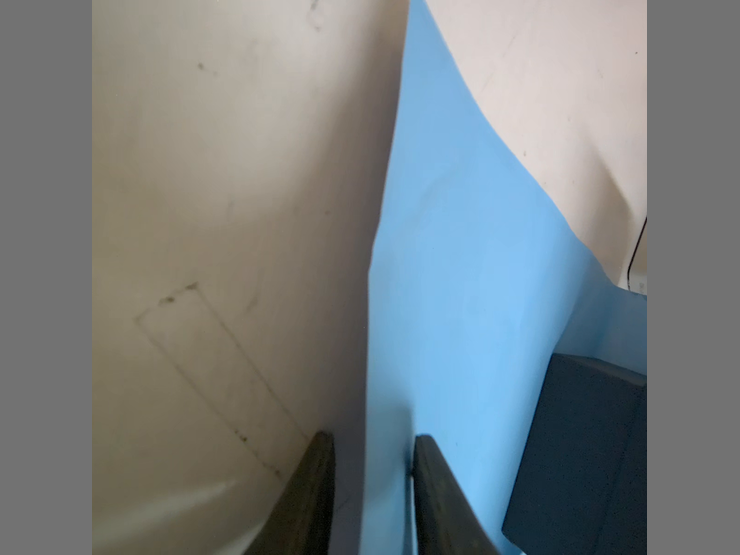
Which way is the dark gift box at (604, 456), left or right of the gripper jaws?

Right

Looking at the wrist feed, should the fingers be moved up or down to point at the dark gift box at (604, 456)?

Down

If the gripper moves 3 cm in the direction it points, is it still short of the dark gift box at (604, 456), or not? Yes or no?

Yes

